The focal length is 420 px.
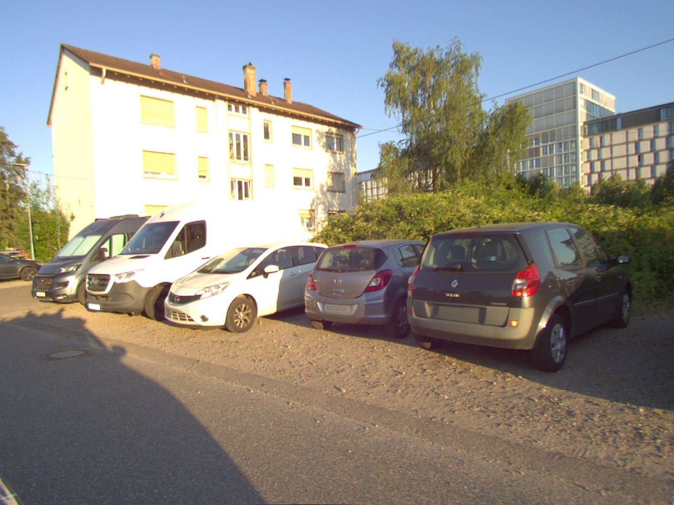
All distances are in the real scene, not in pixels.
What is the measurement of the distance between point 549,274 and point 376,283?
7.69ft

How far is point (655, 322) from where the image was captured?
6.89 meters

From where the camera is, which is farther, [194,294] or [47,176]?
[47,176]

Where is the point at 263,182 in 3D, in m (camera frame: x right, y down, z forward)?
(-4.61, -4.31, 26.21)

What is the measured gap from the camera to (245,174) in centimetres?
2509

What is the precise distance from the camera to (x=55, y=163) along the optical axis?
25899mm

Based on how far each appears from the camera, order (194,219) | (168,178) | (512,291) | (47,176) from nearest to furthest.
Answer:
(512,291) < (194,219) < (168,178) < (47,176)

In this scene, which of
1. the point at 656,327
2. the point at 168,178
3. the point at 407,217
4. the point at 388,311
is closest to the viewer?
the point at 388,311

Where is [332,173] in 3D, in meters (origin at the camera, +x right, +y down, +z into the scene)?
(-0.36, -5.59, 30.46)

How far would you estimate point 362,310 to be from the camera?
6.21 m

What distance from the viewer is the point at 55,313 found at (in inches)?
414

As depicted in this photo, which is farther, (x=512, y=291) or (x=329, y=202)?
(x=329, y=202)

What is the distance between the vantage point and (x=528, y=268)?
4.58 meters

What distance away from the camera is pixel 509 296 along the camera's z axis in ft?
14.8

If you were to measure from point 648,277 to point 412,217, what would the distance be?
224 inches

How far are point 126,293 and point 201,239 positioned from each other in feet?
6.85

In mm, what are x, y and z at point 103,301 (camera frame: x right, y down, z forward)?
(-4781, 975, 8306)

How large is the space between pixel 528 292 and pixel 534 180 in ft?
67.7

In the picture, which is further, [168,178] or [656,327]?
[168,178]

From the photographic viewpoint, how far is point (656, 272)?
344 inches

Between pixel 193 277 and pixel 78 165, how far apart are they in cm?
1851

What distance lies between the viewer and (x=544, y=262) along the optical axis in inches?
185

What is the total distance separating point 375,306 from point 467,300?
5.45 feet
